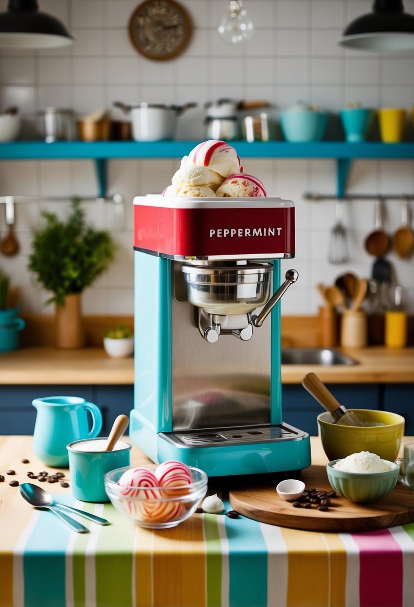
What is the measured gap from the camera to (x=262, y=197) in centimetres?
139

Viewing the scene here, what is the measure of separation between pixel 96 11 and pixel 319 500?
254 centimetres

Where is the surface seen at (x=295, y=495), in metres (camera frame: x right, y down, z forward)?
(0.15, 0.33, 1.31)

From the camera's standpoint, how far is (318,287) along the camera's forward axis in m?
3.33

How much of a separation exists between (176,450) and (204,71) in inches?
88.1

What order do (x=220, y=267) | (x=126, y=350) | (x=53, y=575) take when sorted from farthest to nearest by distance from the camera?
(x=126, y=350)
(x=220, y=267)
(x=53, y=575)

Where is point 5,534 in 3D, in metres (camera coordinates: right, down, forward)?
(-0.32, 0.36, 1.21)

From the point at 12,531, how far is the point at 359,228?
2.44m

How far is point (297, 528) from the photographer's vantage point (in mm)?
1241

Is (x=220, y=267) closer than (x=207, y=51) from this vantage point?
Yes

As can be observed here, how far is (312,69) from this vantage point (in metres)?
3.26

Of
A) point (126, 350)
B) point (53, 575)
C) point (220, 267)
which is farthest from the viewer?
point (126, 350)

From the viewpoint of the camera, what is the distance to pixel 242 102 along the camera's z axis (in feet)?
10.5

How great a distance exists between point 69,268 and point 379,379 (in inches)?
50.7

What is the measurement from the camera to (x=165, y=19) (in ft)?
10.5

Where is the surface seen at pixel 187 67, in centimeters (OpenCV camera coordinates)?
(-8, -99, 325)

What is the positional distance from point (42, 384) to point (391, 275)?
1.57 meters

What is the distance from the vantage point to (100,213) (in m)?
3.33

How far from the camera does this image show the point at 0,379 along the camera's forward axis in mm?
2746

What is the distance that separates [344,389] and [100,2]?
73.5 inches

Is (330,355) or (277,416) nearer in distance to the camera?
(277,416)

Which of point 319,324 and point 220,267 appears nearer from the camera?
point 220,267

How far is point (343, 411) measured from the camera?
149 cm
